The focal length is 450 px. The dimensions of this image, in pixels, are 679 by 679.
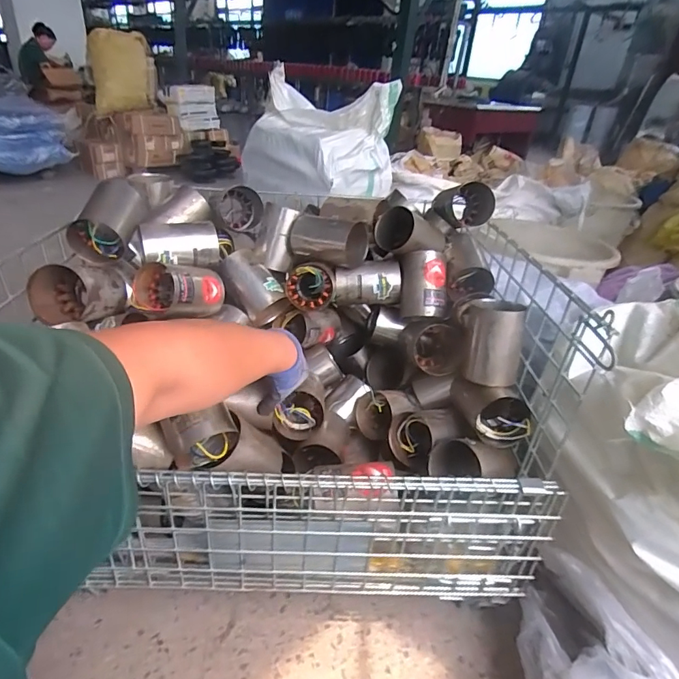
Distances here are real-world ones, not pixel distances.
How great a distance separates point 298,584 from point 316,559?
0.238 feet

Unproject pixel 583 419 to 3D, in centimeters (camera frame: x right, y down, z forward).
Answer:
(36.9, 11.9, 70.2)

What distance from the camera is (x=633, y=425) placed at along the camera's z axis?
567 mm

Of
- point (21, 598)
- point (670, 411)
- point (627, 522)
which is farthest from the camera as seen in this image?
point (627, 522)

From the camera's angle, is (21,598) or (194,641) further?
(194,641)

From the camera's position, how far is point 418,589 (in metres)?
0.780

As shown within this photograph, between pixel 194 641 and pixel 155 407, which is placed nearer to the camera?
pixel 155 407

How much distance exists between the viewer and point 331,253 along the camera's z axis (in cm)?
88.5

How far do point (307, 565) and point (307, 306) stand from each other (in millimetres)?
444

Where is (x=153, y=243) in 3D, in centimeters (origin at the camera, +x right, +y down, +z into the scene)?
(-32.8, -17.0, 78.0)

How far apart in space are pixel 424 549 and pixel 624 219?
6.649ft

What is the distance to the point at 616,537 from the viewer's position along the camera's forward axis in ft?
2.127

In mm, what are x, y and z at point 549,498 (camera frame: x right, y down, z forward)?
(312, 236, 693)

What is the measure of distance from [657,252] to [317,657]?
2.235 m

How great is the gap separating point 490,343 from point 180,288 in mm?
513

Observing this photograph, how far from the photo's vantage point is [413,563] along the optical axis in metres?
0.760

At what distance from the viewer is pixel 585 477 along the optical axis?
66.5 centimetres

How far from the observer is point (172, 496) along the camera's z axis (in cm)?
67.7

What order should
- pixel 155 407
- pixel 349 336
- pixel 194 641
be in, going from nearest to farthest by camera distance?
1. pixel 155 407
2. pixel 194 641
3. pixel 349 336

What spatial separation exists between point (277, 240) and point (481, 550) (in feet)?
2.205

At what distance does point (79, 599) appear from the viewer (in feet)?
2.698

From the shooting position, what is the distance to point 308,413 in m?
0.793

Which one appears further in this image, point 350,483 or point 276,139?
point 276,139
